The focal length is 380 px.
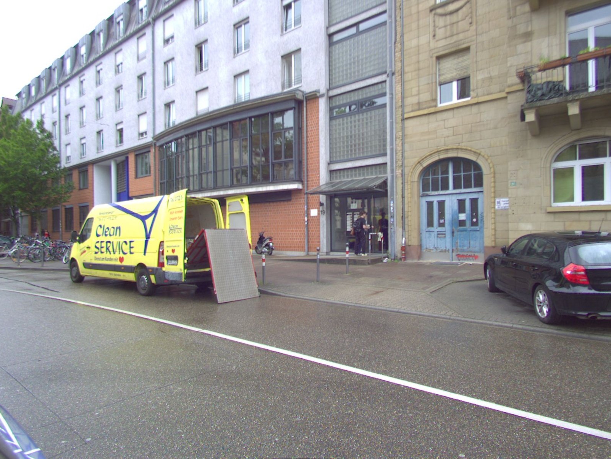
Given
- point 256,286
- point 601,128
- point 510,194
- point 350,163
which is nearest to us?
point 256,286

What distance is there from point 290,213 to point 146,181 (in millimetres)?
14088

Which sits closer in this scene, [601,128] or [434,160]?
[601,128]

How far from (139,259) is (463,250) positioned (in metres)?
10.5

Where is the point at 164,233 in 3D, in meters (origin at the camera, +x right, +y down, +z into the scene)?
(-3.35, 0.10, 9.01)

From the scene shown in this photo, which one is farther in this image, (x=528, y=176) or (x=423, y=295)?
(x=528, y=176)

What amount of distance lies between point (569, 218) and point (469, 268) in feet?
9.98

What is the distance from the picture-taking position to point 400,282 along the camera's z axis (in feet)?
33.7

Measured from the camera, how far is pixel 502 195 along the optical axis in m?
12.4

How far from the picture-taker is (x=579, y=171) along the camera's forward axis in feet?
36.1

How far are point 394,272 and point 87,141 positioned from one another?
3233 cm

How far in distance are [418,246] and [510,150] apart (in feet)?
14.4

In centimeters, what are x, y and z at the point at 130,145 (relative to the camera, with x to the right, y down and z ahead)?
(-1324, -613, 2868)

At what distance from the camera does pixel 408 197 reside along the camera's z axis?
14472 mm

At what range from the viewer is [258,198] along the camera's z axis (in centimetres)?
1986

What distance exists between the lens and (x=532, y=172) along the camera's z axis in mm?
11558

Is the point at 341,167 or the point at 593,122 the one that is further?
the point at 341,167

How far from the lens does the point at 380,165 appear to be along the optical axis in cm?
1560

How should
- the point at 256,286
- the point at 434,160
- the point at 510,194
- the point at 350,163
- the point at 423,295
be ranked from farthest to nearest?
the point at 350,163 > the point at 434,160 > the point at 510,194 > the point at 256,286 > the point at 423,295

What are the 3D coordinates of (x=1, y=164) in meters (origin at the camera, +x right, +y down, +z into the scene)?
(-24.22, -5.00, 30.18)

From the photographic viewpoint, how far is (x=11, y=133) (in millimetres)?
30073

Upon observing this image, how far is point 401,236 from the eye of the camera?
14690 millimetres

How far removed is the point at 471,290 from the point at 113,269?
9.30 meters
